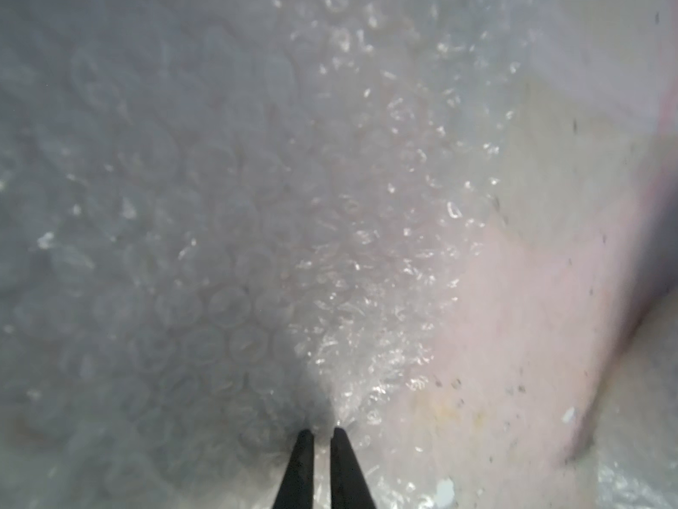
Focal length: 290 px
Input: What's the straight-line gap from fingertip to the bubble wrap at (207, 175)? Use cm. Leave out the unit.
Output: 8.0
